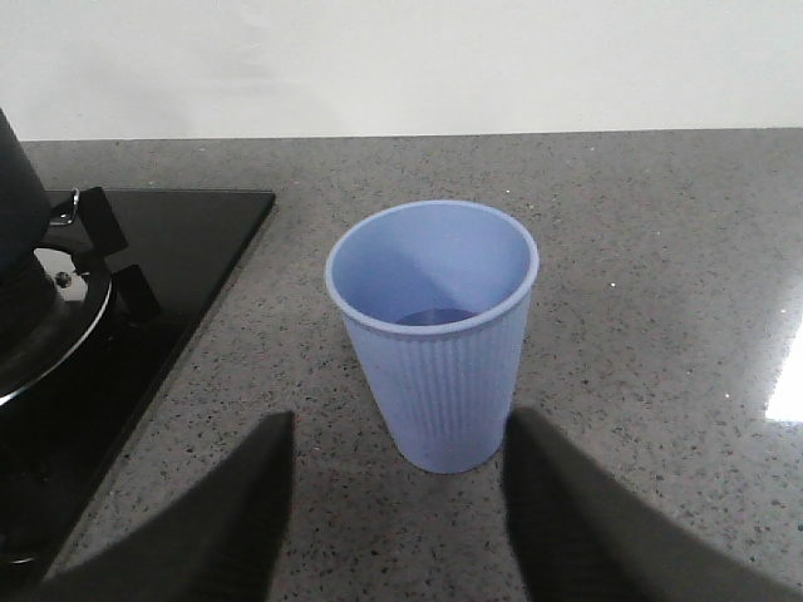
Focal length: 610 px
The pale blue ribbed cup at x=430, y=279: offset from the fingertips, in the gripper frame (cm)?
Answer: 1.3 cm right, 2.6 cm down, 17.1 cm forward
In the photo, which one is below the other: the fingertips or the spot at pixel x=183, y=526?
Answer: the spot at pixel x=183, y=526
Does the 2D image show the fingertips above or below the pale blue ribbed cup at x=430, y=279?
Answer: below
